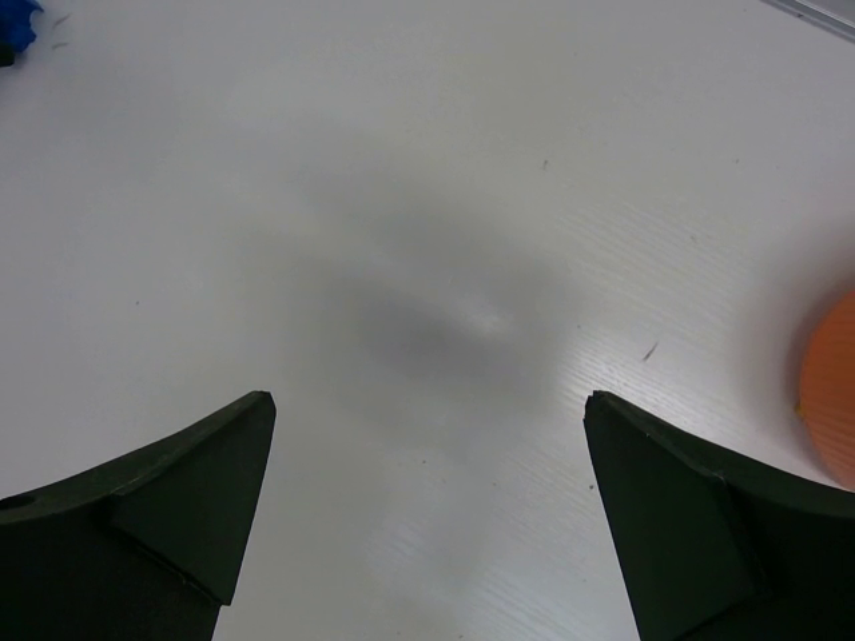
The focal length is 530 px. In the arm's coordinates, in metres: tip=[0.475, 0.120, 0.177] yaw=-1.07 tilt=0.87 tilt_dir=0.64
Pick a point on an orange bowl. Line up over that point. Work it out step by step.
Orange bowl: at (826, 386)
Spot straight below the gripper: (476, 362)
Offset right in the image ~ 0.200 m
Offset up in the image ~ -0.012 m
Image right, in the arm's axes = (cos(yaw), sin(yaw)) = (cos(-1.07), sin(-1.07)) = (0.480, -0.877)
Image up, in the arm's axes = (-sin(yaw), cos(yaw)) = (0.877, 0.480)
Move = offset right * image right + offset up * image up = 0.200 * (0.480, -0.877) + (-0.012) * (0.877, 0.480) = (0.085, -0.181) m
New position = tip + move = (0.475, 0.120) + (0.085, -0.181) = (0.560, -0.061) m
Length of the move = sqrt(0.085**2 + (-0.181)**2) = 0.200 m
Lined up before moving (within 0.02 m)? 0.200 >= 0.02, so no
